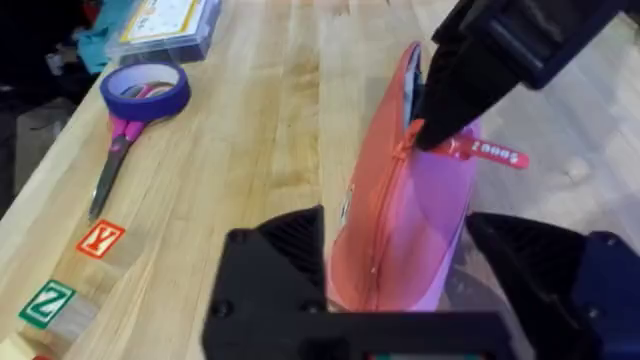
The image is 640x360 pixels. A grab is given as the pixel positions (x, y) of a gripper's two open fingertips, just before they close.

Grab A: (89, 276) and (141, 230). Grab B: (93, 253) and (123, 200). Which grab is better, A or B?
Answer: A

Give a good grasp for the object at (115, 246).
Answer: [[85, 286], [144, 224]]

